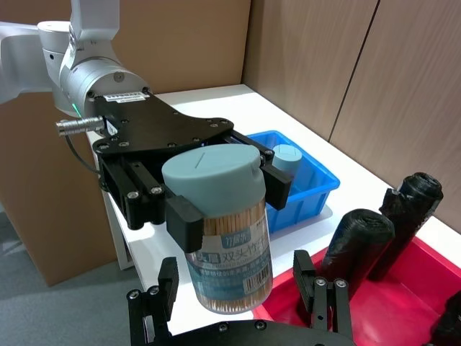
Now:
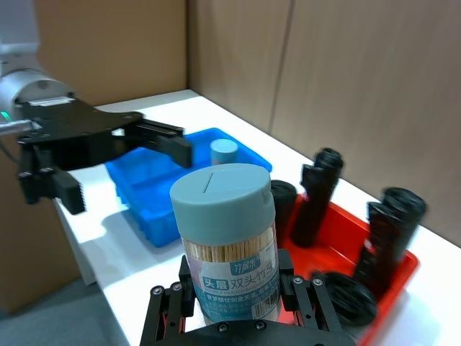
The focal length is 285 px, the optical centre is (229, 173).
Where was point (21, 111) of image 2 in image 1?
[94, 106]
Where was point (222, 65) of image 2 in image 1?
[285, 63]
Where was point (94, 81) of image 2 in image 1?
[151, 69]
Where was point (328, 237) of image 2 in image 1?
[400, 272]
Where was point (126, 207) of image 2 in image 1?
hidden
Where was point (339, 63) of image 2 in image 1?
[431, 71]
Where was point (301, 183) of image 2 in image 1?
[381, 209]
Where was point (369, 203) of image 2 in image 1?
out of view
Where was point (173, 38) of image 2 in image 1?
[234, 30]
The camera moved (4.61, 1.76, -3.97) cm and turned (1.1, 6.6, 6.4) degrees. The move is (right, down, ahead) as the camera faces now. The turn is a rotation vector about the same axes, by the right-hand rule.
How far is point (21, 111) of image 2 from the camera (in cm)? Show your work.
Match in image 1: (94, 106)
Lens distortion: small
Corrected for the turn = (94, 106) rotated by (-1.1, -6.6, -6.4) degrees = (45, 126)
Parallax in x = 45 - 21 = 24 px
Pixels from centre = 45 - 229 = -184 px
Depth = (focal length * move right - pixels from centre * move ahead) / parallax = (285 * 4.61 - (-184) * (-3.97)) / 24 = (1313.85 - 730.48) / 24 = 583.37 / 24 = 24.3 cm
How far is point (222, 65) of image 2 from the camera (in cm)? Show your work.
Match in image 1: (285, 63)
Lens distortion: small
Corrected for the turn = (285, 63) rotated by (-1.1, -6.6, -6.4) degrees = (239, 67)
Parallax in x = 239 - 222 = 17 px
Pixels from centre = 239 - 229 = 10 px
Depth = (focal length * move right - pixels from centre * move ahead) / parallax = (285 * 4.61 - 10 * (-3.97)) / 17 = (1313.85 - (-39.7)) / 17 = 1353.55 / 17 = 79.6 cm
